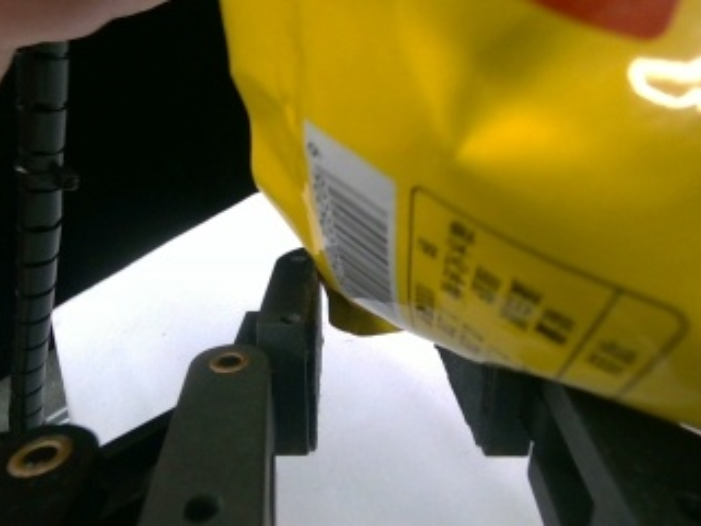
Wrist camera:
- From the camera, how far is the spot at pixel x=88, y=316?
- 341 mm
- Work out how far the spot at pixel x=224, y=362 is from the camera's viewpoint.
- 73 mm
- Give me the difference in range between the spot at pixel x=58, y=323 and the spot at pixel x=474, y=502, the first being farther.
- 147 mm
